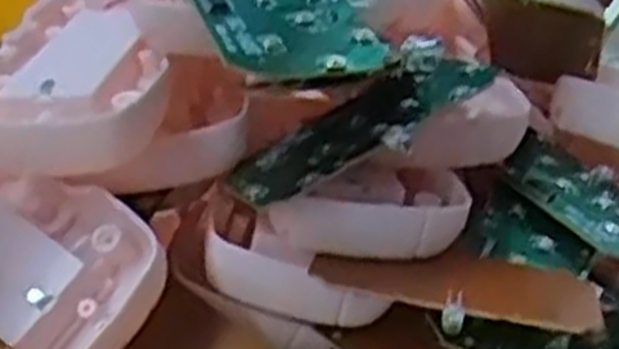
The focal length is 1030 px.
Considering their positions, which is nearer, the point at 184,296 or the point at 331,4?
the point at 331,4

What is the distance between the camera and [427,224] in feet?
0.879

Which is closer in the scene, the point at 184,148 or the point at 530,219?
the point at 184,148

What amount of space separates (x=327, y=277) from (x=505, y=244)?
6.4 cm

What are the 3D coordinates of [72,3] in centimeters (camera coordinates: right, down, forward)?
(-7.0, -5.1, 31.5)

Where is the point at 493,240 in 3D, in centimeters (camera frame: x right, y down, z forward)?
(5.3, 1.9, 29.6)

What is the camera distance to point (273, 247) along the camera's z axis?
278 millimetres

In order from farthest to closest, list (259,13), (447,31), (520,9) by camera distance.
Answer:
(447,31)
(520,9)
(259,13)

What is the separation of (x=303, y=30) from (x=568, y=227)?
0.106 meters

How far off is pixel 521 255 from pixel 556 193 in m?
0.029

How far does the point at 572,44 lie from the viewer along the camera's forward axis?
1.045 feet

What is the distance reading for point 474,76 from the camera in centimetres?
27.7

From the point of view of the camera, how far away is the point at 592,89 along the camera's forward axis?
0.329 metres

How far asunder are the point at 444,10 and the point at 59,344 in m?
0.167

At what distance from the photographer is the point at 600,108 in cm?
33.0

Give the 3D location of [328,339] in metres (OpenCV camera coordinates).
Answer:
(0.005, 0.045, 0.283)

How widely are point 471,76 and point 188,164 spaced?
3.11 inches

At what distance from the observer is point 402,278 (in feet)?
0.874

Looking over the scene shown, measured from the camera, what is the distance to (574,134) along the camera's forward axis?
0.335 metres

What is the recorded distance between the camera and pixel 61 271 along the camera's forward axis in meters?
0.256

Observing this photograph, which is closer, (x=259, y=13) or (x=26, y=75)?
(x=259, y=13)

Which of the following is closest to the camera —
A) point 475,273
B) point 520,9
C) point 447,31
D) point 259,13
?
point 259,13

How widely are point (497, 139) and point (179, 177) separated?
0.301 feet
